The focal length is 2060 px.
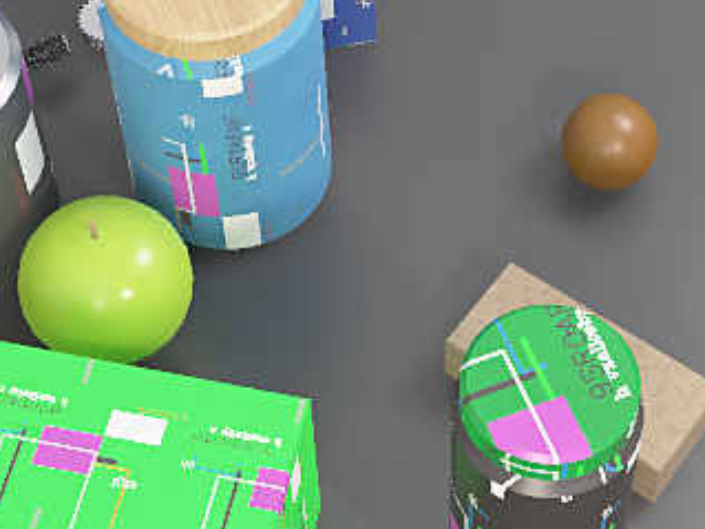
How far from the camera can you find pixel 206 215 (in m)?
0.815

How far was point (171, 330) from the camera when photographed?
0.789m

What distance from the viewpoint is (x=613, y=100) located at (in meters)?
0.828

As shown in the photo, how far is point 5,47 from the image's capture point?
760 millimetres

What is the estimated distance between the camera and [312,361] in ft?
2.662

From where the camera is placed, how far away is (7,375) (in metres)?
0.716

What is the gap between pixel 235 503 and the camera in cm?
68.6

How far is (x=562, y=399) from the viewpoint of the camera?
62.7 cm
